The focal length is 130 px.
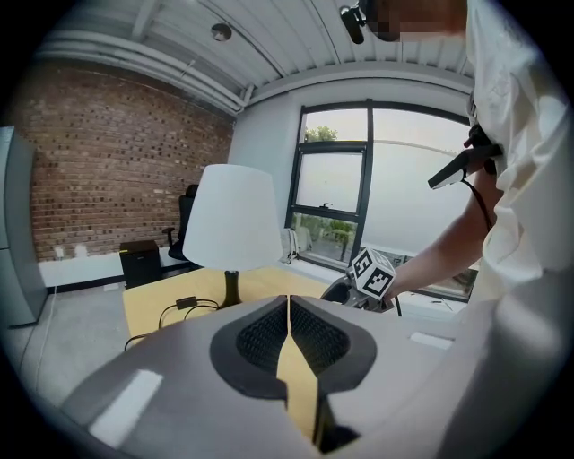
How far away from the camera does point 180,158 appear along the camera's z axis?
138.4cm

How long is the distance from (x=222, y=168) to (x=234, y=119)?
8.247ft

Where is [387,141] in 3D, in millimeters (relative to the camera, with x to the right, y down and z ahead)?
(1119, -955, 1124)

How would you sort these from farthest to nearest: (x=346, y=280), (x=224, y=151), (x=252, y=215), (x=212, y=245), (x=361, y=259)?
(x=224, y=151) > (x=346, y=280) > (x=361, y=259) > (x=252, y=215) > (x=212, y=245)

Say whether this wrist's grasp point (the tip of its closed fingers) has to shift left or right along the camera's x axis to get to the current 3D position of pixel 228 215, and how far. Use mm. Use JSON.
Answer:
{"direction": "left", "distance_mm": 101}

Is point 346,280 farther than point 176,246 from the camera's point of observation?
No

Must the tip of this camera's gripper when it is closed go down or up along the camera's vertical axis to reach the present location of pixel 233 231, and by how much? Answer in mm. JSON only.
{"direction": "up", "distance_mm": 48}

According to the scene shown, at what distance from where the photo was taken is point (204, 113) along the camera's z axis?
1420 mm

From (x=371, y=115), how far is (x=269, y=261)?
1.947m

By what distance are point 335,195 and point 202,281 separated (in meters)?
1.493

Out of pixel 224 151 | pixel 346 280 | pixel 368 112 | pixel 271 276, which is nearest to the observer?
pixel 346 280

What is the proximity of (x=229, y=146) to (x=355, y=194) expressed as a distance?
2.024m

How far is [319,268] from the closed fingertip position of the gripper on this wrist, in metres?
1.515

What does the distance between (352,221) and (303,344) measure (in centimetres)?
151.2

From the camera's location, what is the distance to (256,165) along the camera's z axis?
171.7 centimetres

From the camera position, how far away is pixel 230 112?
1.712 metres

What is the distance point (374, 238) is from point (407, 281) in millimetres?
1286

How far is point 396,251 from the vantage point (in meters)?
1.181

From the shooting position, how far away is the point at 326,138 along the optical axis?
4.929 feet

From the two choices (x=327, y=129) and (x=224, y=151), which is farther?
(x=224, y=151)

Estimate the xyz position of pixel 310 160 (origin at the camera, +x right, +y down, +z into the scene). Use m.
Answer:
(0.321, -0.858, 1.609)

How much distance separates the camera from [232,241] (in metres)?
0.210

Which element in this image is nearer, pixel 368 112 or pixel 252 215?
pixel 252 215

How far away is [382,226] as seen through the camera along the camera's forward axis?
1246mm

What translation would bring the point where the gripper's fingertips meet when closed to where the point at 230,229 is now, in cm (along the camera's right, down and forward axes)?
(-9.6, -5.2, 10.0)

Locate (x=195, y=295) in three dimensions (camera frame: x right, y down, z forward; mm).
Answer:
(-290, 216, 364)

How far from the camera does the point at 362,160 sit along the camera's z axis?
4.210ft
